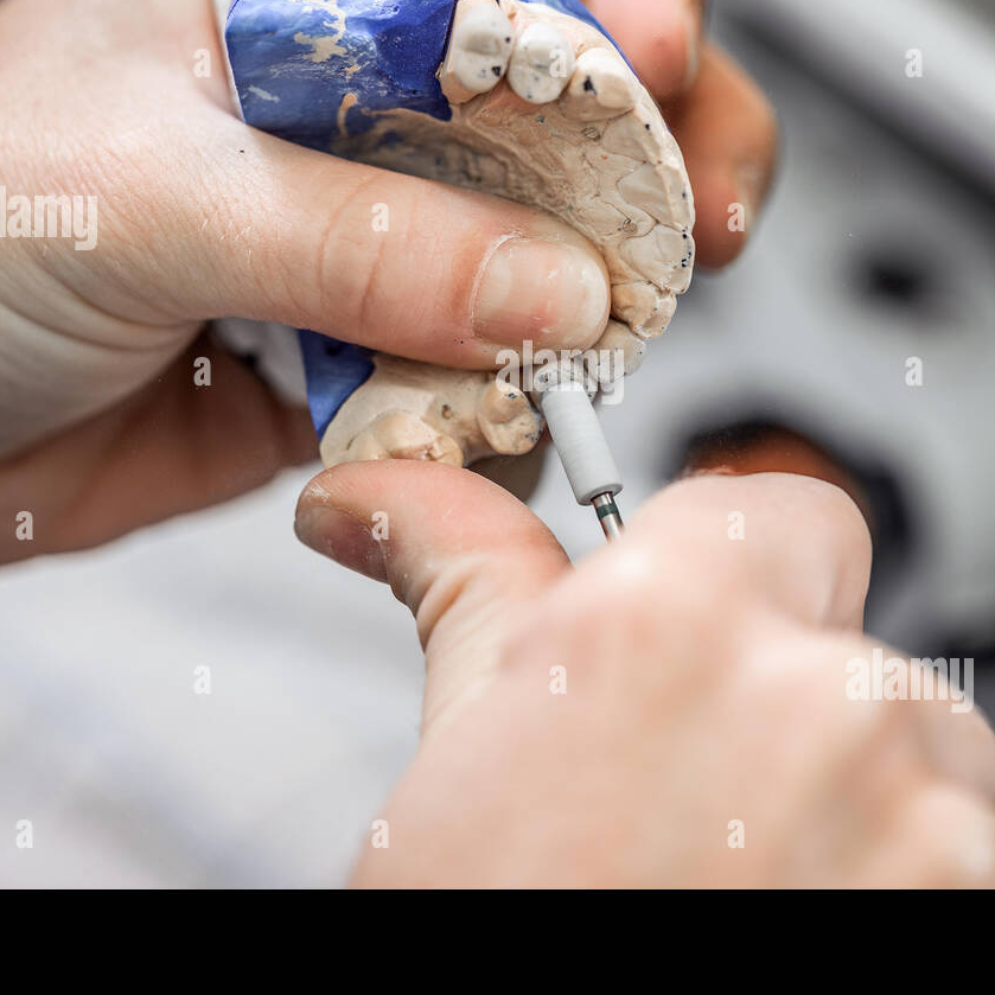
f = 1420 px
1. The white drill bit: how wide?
0.6 cm
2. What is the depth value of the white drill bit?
16.0 cm
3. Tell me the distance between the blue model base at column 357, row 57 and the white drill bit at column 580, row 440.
4.8 cm
